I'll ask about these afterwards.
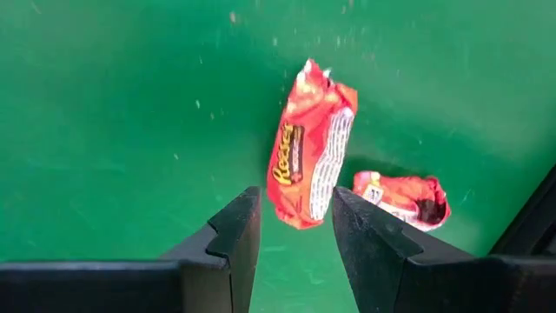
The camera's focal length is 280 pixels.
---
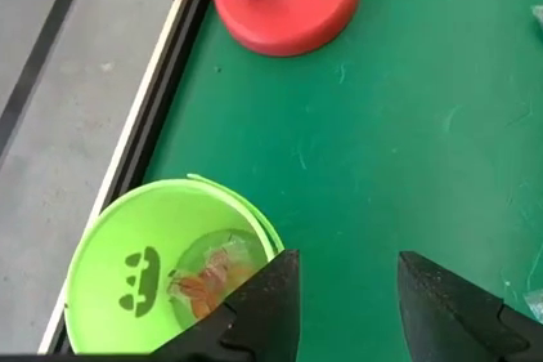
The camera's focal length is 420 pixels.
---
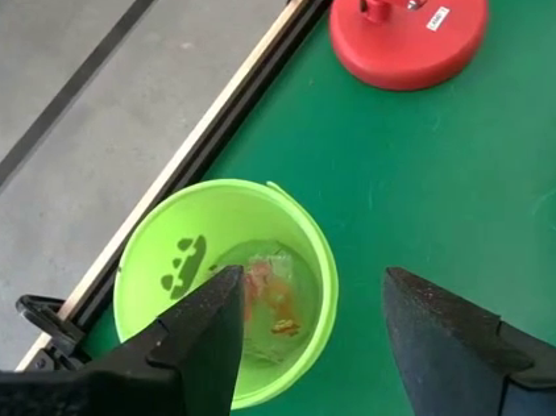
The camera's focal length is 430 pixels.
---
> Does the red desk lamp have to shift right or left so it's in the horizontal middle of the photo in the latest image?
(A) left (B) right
A
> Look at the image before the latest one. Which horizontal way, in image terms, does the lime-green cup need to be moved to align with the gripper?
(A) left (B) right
B
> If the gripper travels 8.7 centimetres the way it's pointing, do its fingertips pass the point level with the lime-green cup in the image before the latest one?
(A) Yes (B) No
B
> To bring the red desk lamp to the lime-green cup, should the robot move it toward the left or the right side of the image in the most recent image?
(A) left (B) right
A
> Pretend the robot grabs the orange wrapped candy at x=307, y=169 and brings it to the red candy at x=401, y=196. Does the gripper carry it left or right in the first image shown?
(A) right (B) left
A
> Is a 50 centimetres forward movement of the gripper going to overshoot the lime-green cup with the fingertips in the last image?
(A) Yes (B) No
A
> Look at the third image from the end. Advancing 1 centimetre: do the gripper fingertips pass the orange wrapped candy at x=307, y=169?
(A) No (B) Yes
A
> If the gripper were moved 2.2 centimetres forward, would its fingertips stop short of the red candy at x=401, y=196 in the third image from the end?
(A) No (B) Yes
B
